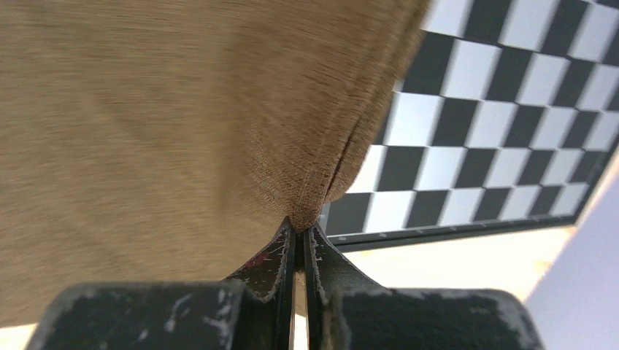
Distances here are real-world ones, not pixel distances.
The spot at pixel (497,309) lies at a distance from the spot at pixel (107,243) of about 220 millimetres.
In this image, the depth of the spot at pixel (143,66) is roughly 158 millimetres.
The camera depth at the spot at pixel (156,150) is 178 millimetres.
In this image, the spot at pixel (264,110) is behind the spot at pixel (497,309) by roughly 129 millimetres.
The spot at pixel (44,60) sits 147 millimetres from the camera.
Of the spot at pixel (541,115) and the spot at pixel (107,243), the more remote from the camera is the spot at pixel (541,115).
The direct distance between the spot at pixel (156,150) and the spot at pixel (143,66) works out to 45 millimetres.
Going straight from the spot at pixel (541,115) to the spot at pixel (44,60) covers 333 millimetres.
